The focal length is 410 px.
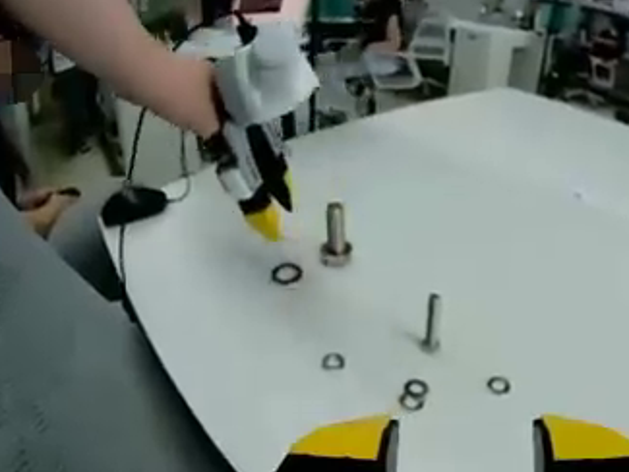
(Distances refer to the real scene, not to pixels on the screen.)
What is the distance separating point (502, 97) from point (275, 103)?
938 millimetres

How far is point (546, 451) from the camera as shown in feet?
0.246

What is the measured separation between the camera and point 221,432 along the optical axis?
28.7 cm

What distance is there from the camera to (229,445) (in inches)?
10.87

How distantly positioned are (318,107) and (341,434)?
2.547 meters

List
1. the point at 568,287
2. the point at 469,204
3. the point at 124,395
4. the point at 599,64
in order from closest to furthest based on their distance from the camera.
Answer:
the point at 124,395, the point at 568,287, the point at 469,204, the point at 599,64

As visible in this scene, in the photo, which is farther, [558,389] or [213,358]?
[213,358]

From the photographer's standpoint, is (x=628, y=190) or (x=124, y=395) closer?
(x=124, y=395)

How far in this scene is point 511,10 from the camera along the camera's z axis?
3983mm

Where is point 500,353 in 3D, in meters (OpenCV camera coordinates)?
(0.156, 0.103, 0.317)

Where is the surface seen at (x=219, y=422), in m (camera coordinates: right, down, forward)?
(-0.084, 0.142, 0.295)

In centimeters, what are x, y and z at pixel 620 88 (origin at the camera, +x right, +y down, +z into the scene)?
(334.9, -177.8, 348.2)

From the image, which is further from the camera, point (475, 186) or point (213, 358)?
point (475, 186)

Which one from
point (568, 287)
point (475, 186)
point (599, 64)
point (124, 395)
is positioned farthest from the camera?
point (599, 64)

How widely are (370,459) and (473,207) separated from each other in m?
0.491

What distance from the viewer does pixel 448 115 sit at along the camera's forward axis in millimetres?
884

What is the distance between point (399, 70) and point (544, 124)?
1793 mm

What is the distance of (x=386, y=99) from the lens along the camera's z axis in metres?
3.067

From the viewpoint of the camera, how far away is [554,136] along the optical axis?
759mm

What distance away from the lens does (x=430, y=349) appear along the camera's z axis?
332 mm

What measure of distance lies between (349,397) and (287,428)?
0.056 meters

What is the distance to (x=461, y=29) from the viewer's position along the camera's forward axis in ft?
10.247

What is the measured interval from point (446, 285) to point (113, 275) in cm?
45.4
